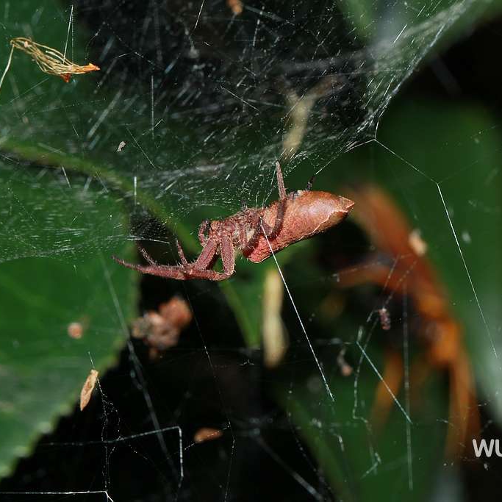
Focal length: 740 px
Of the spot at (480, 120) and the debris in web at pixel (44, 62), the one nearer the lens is the debris in web at pixel (44, 62).
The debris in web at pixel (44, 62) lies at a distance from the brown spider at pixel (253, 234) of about 2.5 centimeters.
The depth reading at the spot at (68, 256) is 7.6 centimeters.
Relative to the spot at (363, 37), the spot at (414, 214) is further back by 2.5 centimeters.
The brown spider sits 7.4 centimeters from the camera.
